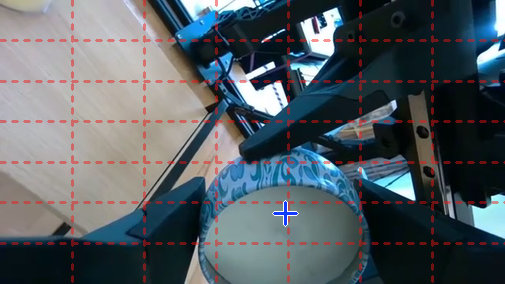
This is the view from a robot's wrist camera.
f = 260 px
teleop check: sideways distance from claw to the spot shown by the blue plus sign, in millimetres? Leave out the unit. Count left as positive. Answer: -1
